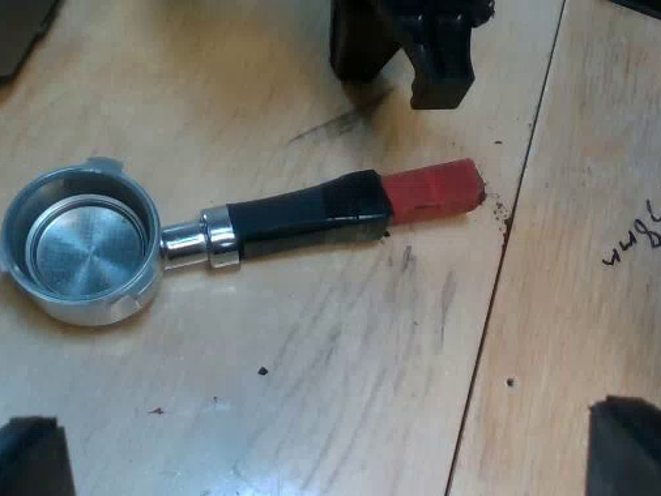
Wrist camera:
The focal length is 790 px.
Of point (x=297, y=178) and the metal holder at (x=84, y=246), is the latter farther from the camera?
Nope

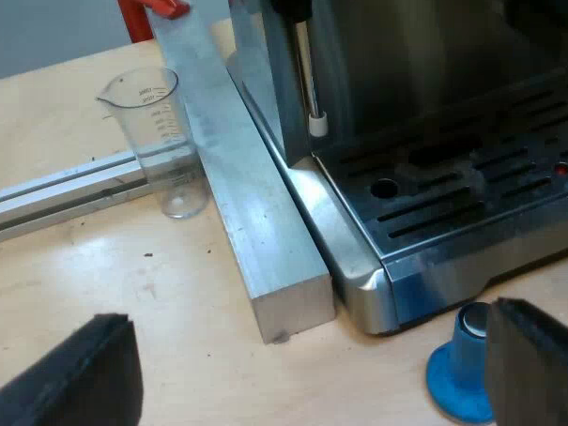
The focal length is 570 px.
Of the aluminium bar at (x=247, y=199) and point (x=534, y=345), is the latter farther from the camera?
Nope

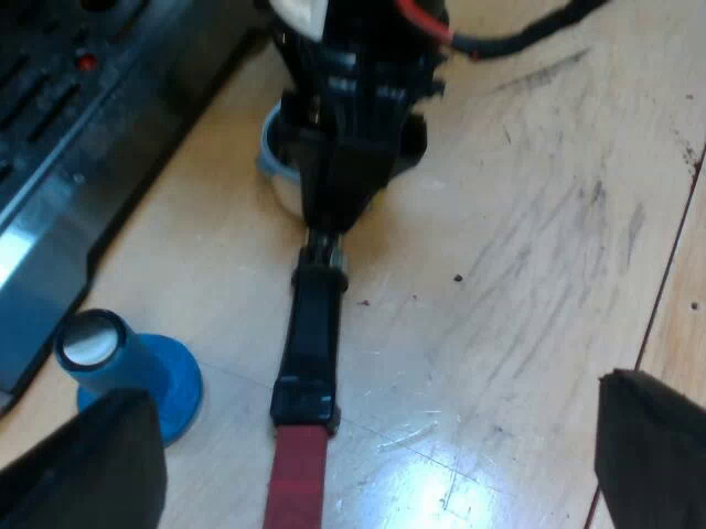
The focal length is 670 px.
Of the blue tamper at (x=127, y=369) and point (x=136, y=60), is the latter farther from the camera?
Yep

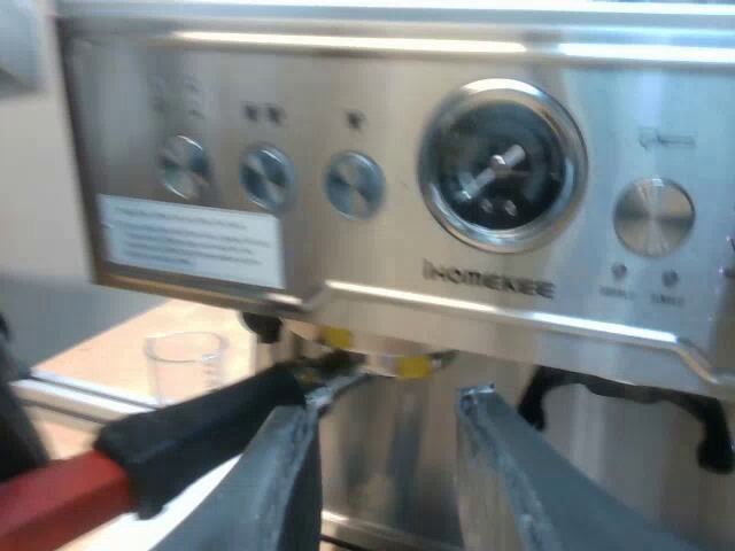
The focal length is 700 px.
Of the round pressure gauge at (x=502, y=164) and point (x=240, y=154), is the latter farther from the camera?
Yep

